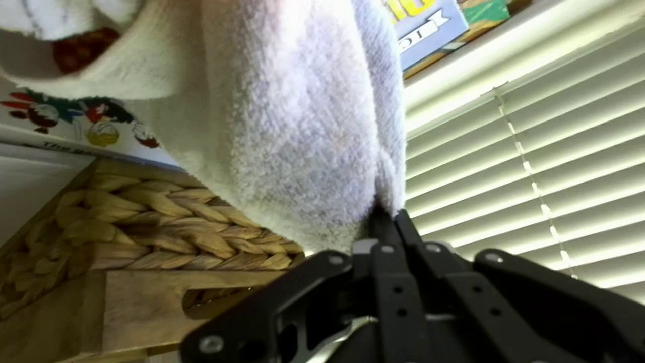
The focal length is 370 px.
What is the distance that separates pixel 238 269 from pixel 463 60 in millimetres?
253

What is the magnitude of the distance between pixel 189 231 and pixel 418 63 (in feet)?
0.748

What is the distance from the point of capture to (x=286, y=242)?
36.3 cm

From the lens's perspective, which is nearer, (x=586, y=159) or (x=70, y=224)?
(x=70, y=224)

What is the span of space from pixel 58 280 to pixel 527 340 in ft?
0.886

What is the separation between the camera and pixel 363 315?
0.127 m

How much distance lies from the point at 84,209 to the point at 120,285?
0.060 meters

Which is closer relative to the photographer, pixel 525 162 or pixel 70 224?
pixel 70 224

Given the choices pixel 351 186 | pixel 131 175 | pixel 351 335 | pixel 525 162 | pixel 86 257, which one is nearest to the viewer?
pixel 351 335

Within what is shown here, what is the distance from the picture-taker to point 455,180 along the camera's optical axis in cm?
34.9

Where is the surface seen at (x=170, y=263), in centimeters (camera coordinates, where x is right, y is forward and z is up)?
(-10.8, 26.0, -5.6)

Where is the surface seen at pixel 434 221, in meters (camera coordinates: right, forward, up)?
(0.107, 0.357, -0.037)

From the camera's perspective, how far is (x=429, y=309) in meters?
0.111

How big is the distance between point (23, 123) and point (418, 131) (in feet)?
1.036

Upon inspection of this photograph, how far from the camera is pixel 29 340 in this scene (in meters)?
0.249

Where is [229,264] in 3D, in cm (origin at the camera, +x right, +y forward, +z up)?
(-7.7, 30.0, -6.6)

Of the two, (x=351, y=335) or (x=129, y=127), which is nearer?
(x=351, y=335)

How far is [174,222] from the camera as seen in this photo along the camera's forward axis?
0.904 feet

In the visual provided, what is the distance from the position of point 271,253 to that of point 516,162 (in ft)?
0.760

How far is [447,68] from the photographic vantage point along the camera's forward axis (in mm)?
311

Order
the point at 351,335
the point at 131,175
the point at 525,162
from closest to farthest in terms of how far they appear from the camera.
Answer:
the point at 351,335, the point at 131,175, the point at 525,162

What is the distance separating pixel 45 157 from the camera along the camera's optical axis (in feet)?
0.805

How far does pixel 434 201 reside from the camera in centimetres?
35.9
